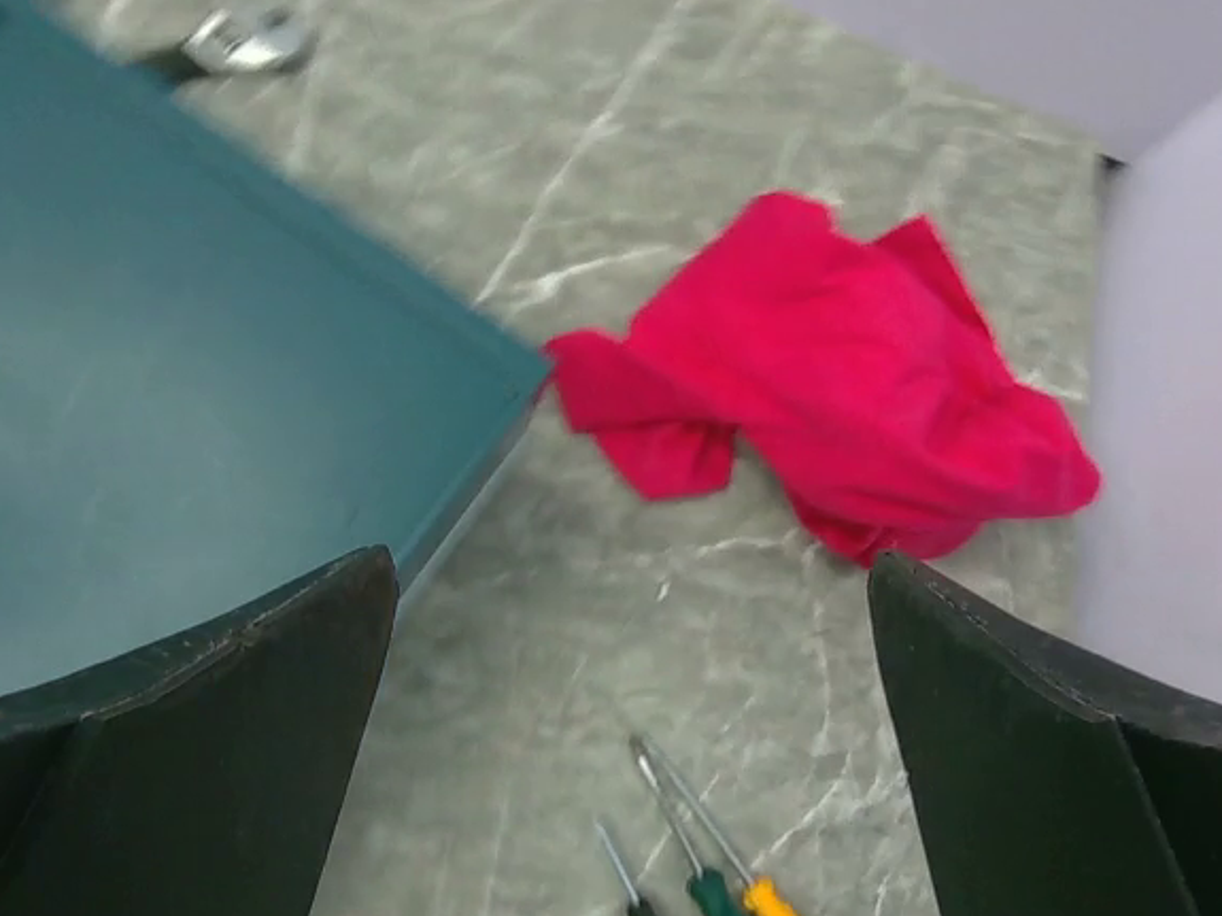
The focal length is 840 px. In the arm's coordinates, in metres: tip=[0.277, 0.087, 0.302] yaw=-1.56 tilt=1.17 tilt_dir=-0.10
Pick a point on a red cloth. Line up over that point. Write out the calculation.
Red cloth: at (840, 351)
Spot straight below the gripper: (509, 656)
Gap right in the image ≈ 0.162 m
Gap up in the image ≈ 0.157 m
Image right, in the arm's axes = (cos(yaw), sin(yaw)) = (cos(-1.56), sin(-1.56)) = (0.011, -1.000)
Image up, in the arm's axes = (-sin(yaw), cos(yaw)) = (1.000, 0.011)
Move = gap right × image right + gap up × image up = 0.162 × (0.011, -1.000) + 0.157 × (1.000, 0.011) = (0.159, -0.160) m
Target = tip + move = (0.277, 0.087) + (0.159, -0.160) = (0.436, -0.073) m
Distance to move = √(0.159² + (-0.160)²) = 0.226 m
Lined up already (within 0.02 m)? 0.226 ≥ 0.02, so no
